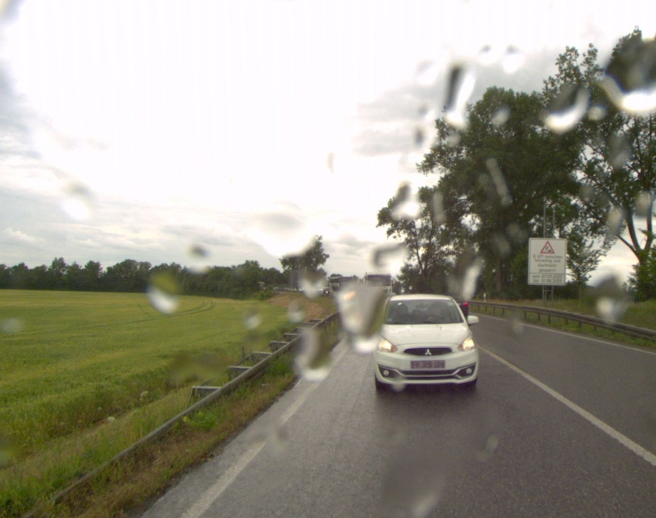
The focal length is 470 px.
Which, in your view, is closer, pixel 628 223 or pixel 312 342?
pixel 312 342

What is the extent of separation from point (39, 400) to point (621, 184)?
1981 inches

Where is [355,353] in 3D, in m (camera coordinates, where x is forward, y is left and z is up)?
(12.66, -0.86, -2.59)

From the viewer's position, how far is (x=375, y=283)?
43646 mm

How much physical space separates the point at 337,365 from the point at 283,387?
2672 mm

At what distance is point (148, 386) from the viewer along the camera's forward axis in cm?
1217

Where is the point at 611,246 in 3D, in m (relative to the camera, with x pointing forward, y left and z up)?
(51.03, -34.02, 1.59)

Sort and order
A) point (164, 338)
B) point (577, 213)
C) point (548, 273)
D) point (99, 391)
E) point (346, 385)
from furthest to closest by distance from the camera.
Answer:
point (577, 213) → point (164, 338) → point (548, 273) → point (99, 391) → point (346, 385)

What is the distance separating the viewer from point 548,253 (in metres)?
23.6

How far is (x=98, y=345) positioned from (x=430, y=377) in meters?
20.0

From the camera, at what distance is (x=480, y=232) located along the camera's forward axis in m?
59.3

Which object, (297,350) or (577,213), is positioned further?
(577,213)

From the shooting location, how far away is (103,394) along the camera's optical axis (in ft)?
33.9

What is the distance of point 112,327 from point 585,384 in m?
33.0

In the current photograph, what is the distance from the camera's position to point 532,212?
2423 inches

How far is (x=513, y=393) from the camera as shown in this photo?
6884mm

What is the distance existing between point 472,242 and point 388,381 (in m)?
55.5

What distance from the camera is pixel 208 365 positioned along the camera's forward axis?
15851 millimetres

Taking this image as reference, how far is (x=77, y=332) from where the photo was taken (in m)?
30.0

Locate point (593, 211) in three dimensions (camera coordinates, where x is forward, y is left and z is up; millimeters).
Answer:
(51430, -31685, 5780)

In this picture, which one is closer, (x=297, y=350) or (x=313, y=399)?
(x=313, y=399)

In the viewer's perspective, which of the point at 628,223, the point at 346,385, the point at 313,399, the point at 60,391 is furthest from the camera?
the point at 628,223

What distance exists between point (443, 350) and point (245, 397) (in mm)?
3117
